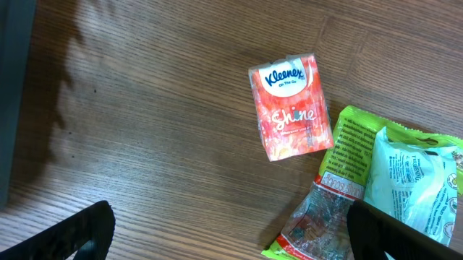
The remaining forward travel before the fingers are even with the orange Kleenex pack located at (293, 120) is 9 centimeters.
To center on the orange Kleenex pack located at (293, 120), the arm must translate right.
